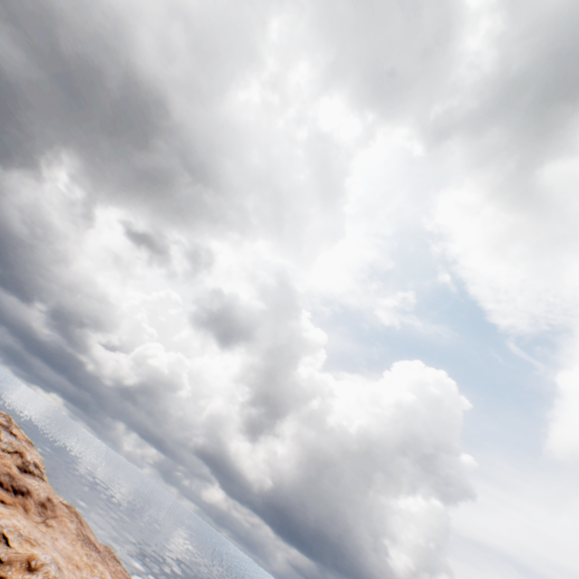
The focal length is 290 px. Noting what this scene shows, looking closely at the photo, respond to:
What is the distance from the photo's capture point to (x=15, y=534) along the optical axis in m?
29.9

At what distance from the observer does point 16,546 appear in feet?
95.0

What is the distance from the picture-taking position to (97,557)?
38.3 meters

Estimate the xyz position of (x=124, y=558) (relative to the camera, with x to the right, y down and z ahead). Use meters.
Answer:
(-43.88, 71.53, 76.94)

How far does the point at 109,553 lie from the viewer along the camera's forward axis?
140 ft

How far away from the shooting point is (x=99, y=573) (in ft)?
117

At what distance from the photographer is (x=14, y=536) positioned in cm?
2961

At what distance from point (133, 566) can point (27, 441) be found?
2173 inches

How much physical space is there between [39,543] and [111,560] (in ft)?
50.5

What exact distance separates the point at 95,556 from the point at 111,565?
13.2 feet

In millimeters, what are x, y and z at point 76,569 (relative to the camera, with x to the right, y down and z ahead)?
(-24033, 31585, 32656)

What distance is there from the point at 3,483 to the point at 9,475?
1344 millimetres

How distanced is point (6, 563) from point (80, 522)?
59.3 ft

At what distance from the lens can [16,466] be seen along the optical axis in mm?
42469

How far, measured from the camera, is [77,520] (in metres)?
40.3

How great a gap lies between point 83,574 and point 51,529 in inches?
275

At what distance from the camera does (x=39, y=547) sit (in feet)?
101

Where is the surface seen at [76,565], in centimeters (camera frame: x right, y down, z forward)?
(-2442, 3168, 3319)
